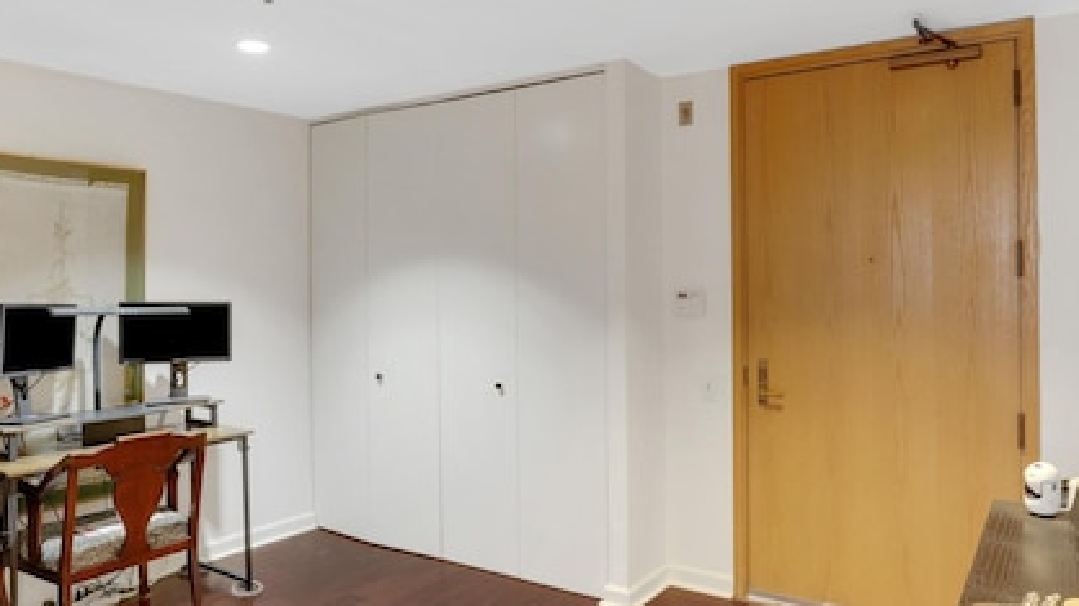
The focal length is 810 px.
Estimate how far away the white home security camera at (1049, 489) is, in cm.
208.2
